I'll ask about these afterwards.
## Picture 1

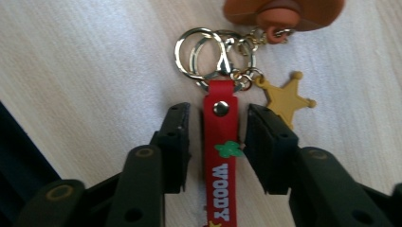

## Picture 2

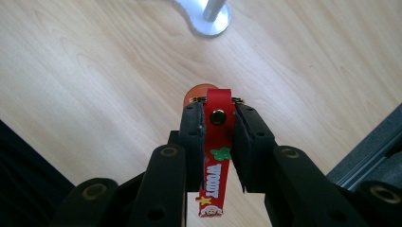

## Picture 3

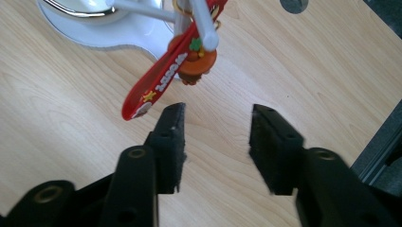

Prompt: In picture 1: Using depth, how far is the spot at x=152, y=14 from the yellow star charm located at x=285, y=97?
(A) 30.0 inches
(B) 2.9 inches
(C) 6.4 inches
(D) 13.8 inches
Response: (B)

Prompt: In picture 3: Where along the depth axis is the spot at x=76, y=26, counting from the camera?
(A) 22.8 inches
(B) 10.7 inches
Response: (B)

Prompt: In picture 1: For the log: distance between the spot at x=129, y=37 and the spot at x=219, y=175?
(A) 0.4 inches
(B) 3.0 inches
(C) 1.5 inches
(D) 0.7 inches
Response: (B)

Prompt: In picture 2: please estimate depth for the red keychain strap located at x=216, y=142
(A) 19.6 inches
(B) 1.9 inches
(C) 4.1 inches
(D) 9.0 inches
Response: (C)

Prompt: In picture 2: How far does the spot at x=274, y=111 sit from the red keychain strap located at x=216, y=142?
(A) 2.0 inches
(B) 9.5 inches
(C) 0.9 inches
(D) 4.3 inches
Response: (B)

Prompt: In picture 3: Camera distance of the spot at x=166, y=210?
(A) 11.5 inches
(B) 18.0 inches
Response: (A)

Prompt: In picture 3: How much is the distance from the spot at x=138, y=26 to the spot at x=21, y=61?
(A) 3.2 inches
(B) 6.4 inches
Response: (B)

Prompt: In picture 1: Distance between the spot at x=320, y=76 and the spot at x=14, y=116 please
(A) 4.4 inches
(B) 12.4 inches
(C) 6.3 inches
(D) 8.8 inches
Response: (C)

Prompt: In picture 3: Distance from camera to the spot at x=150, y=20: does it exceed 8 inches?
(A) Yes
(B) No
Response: (A)

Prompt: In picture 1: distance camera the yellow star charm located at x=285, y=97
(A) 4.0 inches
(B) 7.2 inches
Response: (A)

